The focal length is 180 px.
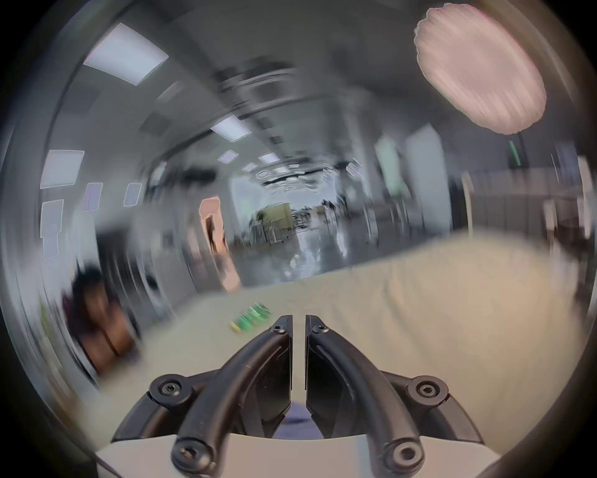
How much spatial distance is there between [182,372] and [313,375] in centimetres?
65.2

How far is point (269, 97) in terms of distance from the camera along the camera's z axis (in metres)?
2.755

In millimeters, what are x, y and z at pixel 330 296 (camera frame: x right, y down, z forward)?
(136, 241, 720)

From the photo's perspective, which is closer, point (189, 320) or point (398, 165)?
point (189, 320)

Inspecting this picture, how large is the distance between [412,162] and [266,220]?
4.594 meters

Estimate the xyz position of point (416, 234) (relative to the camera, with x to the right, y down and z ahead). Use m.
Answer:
(2.081, -0.101, 2.702)

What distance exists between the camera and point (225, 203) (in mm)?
5831

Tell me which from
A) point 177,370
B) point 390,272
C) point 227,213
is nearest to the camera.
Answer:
point 177,370

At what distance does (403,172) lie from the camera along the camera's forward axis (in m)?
3.378

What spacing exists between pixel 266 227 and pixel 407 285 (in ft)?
18.034

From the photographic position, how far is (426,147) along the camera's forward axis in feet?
7.144

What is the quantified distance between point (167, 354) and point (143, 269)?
6.877 ft

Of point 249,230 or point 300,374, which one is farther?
point 249,230

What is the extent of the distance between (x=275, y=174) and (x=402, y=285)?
586.5 centimetres

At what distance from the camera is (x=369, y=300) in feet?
1.964

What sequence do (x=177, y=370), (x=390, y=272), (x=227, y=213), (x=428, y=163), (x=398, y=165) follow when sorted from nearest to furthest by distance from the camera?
(x=177, y=370), (x=390, y=272), (x=428, y=163), (x=398, y=165), (x=227, y=213)

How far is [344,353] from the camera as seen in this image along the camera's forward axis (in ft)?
0.210

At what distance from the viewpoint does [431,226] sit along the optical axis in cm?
274.6

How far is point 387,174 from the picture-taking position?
377.0 centimetres

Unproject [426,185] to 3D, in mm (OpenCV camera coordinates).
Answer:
(2309, -983, 2582)

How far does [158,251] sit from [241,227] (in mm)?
4077

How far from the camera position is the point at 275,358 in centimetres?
7.0

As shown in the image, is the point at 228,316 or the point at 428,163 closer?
the point at 228,316
